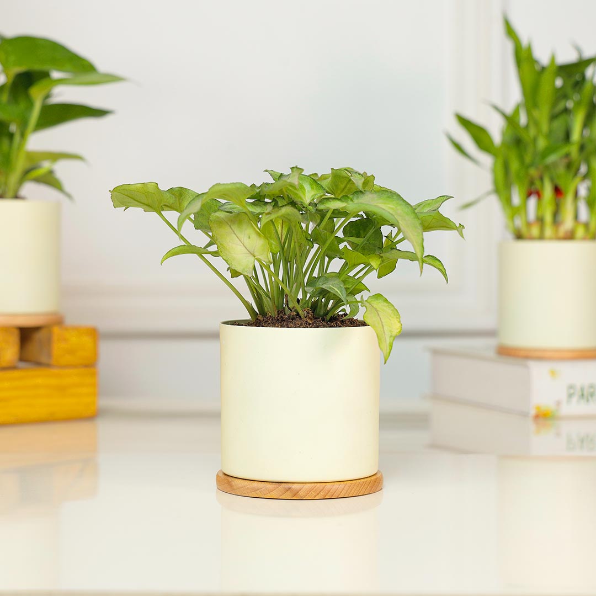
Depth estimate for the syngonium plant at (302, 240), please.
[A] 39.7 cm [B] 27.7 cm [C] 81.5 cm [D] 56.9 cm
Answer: [C]
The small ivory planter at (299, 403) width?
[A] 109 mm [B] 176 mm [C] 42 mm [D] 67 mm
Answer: [A]
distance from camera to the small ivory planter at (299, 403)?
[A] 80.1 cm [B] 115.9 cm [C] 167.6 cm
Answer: [A]
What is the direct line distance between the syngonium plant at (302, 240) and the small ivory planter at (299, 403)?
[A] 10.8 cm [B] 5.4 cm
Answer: [A]
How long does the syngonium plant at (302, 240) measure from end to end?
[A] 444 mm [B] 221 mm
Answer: [B]
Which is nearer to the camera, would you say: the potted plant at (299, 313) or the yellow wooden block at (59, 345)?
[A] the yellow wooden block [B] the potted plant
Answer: [B]
